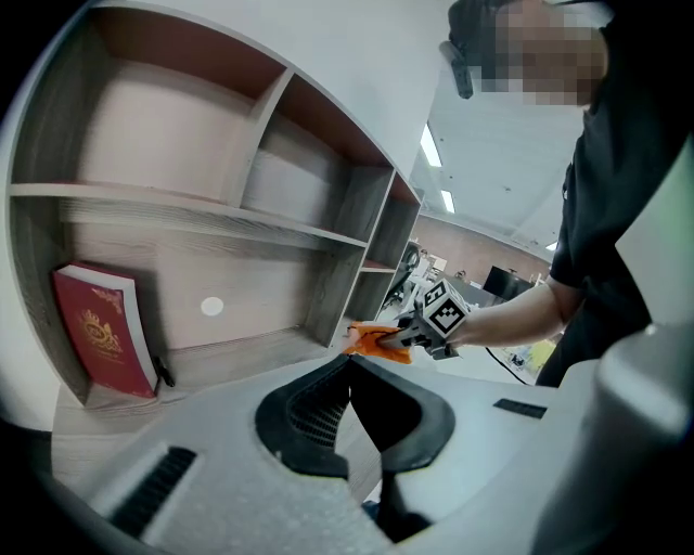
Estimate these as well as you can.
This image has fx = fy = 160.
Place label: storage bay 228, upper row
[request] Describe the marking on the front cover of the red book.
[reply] It has a gold emblem with gold decoration near the corner.
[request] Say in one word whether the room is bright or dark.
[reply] Bright
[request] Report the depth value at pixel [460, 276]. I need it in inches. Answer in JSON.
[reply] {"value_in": 128.5}
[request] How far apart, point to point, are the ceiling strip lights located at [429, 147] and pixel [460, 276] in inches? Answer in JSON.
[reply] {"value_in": 108.7}
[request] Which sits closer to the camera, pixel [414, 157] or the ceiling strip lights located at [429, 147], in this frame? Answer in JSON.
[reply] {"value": "pixel [414, 157]"}
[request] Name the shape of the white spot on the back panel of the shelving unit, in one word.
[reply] Circle
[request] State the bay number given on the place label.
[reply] Bay 228
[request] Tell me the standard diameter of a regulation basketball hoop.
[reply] A regulation basketball hoop is 18 inches (about 46 cm) in diameter.
